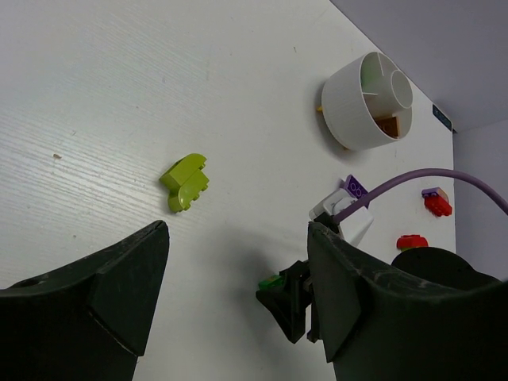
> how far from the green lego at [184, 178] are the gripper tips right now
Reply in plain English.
The gap from the gripper tips to the green lego at [184, 178] is around 8.0 in.
